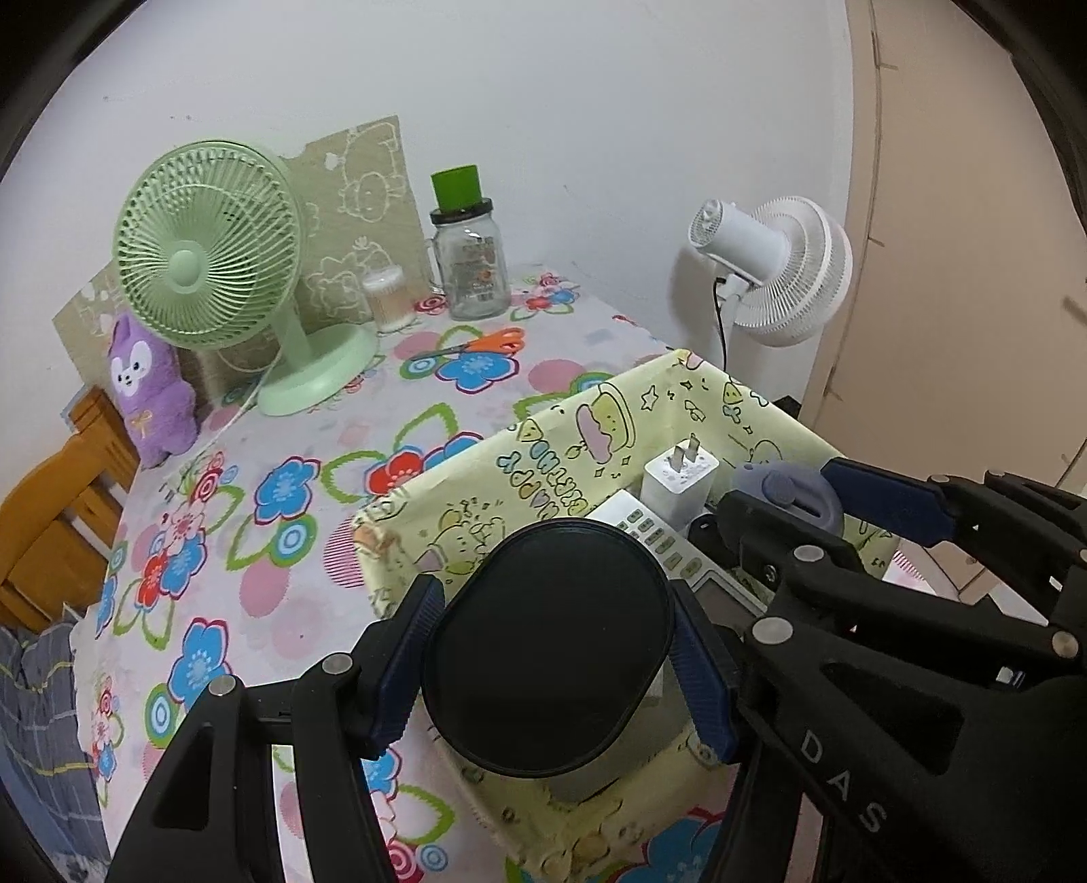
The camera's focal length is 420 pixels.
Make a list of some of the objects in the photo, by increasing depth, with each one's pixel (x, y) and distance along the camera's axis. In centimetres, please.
white remote control: [679, 558], 20.6 cm
white power adapter: [676, 484], 21.2 cm
glass jar: [467, 243], 40.7 cm
orange scissors: [509, 341], 42.8 cm
white electric fan: [789, 264], 52.9 cm

